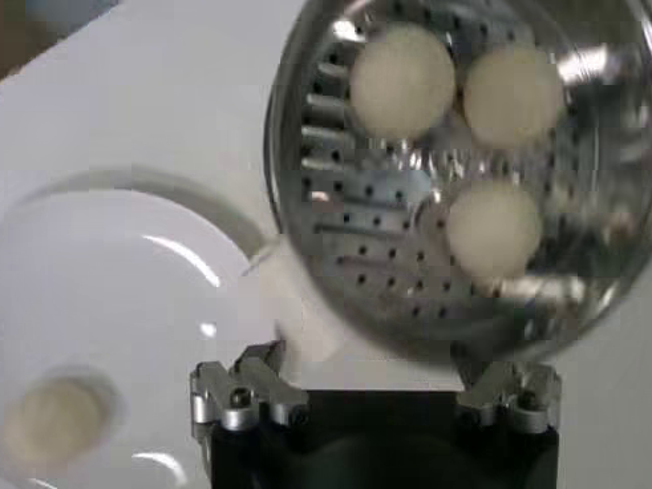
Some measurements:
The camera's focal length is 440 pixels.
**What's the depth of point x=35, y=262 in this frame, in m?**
0.427

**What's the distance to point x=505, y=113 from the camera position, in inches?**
12.2

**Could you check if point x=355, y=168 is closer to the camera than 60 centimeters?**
Yes

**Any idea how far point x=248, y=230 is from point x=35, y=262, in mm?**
203

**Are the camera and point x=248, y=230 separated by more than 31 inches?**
No

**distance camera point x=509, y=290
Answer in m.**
0.359

